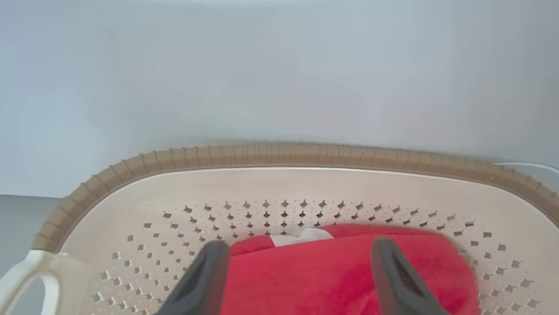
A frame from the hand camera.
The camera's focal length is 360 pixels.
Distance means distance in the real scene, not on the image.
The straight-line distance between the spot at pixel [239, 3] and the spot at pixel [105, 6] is 5.0 centimeters.
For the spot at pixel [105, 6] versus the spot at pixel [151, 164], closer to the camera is the spot at pixel [105, 6].
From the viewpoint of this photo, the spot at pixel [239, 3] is 13.3 centimeters away.
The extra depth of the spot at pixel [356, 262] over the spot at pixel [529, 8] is 7.5 centimeters.
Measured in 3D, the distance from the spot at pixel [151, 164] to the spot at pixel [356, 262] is 12.1 centimeters.
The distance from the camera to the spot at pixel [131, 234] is 19.3 centimeters.
